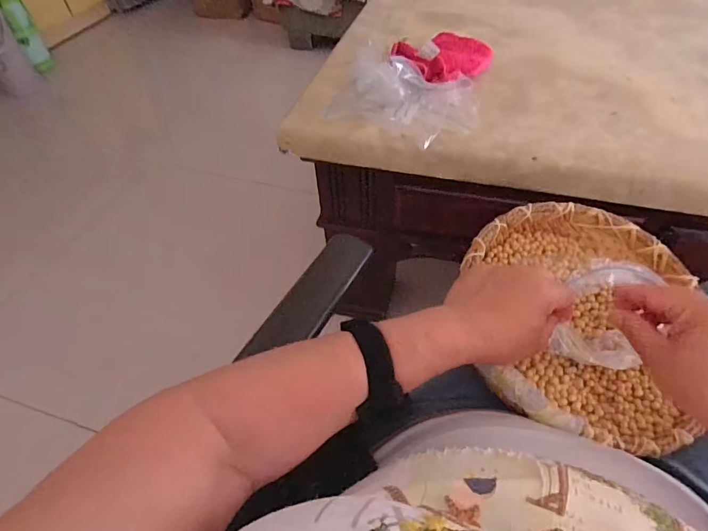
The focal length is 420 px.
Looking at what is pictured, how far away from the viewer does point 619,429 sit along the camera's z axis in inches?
13.80

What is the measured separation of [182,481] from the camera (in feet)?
0.687

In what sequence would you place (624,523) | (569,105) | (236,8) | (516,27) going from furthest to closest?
1. (236,8)
2. (516,27)
3. (569,105)
4. (624,523)

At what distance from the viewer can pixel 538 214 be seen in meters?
0.444

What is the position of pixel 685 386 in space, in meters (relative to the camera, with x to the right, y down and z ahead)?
(0.218, 0.080, 0.277)

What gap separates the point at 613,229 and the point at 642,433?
0.685ft

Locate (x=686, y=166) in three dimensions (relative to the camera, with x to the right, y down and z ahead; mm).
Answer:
(409, -122, 519)

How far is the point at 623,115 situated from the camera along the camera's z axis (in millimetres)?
587

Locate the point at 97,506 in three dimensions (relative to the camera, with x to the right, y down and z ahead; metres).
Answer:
(-0.109, 0.102, 0.178)

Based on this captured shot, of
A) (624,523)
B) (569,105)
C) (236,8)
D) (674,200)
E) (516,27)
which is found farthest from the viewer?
(236,8)

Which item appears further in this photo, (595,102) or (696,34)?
(696,34)

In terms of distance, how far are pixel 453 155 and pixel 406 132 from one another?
7.1 cm

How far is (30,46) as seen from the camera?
57.56 inches

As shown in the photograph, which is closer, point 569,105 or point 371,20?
point 569,105

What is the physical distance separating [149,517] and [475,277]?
276 mm

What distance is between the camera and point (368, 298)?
0.925 meters

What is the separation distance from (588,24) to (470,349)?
81.9 centimetres

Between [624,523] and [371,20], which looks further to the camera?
[371,20]

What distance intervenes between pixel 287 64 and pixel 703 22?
135.9 cm

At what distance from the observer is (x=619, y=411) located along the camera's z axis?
0.366m

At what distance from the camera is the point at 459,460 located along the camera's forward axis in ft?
0.802

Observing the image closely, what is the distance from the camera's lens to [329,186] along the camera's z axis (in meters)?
0.701

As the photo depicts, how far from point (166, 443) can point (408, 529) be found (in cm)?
13.3
